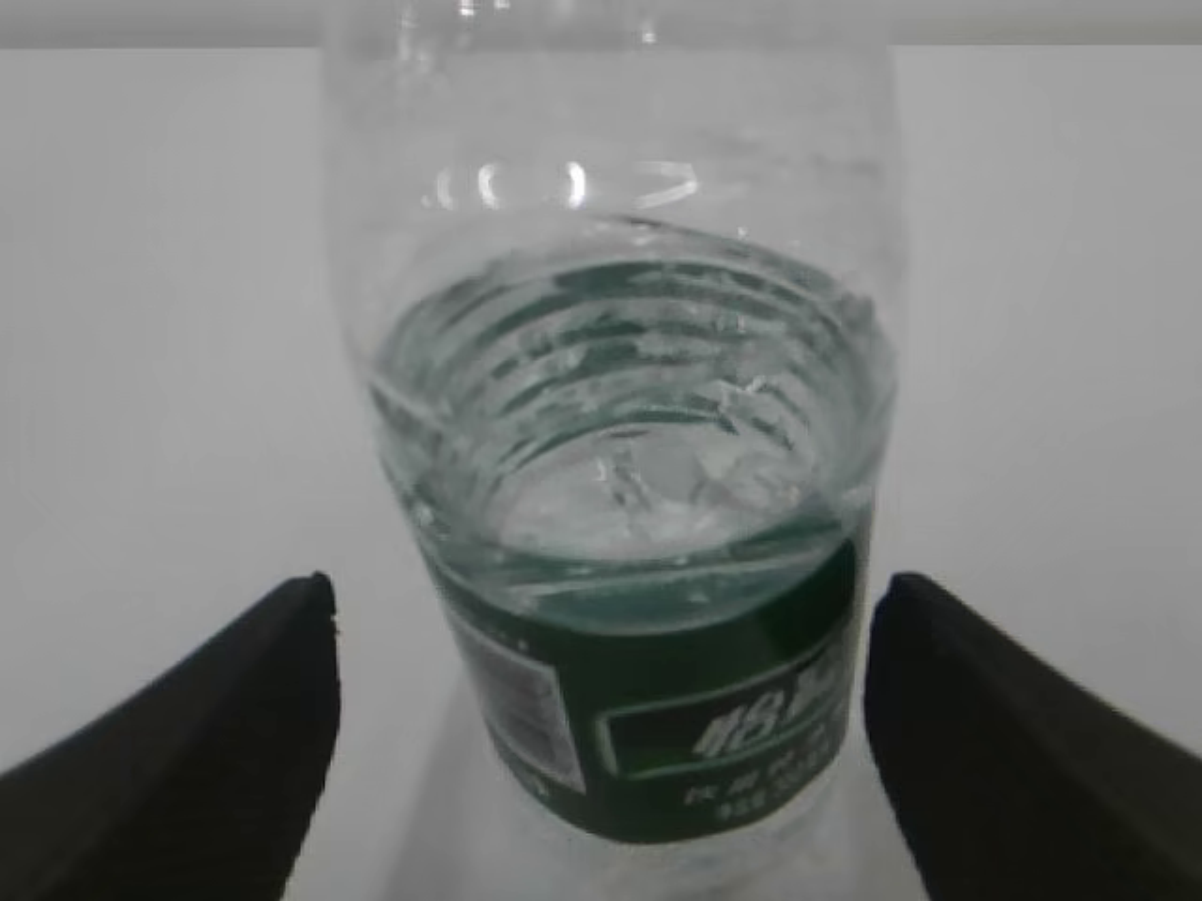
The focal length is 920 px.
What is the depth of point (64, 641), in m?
0.190
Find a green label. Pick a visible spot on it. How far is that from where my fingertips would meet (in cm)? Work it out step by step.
Where the fingertips would meet: at (597, 609), depth ≈ 12.1 cm
Green label: at (665, 736), depth ≈ 10.3 cm
Ahead = object depth - fingertip depth = 10.3 - 12.1 = -1.8 cm
Right of the fingertips ≈ 0.8 cm
Down from the fingertips ≈ 1.0 cm
Straight-line distance = √(ahead² + right² + down²) = √((-1.8)² + 0.8² + 1.0²) = 2.2 cm
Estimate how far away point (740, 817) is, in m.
0.122
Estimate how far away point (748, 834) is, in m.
0.128
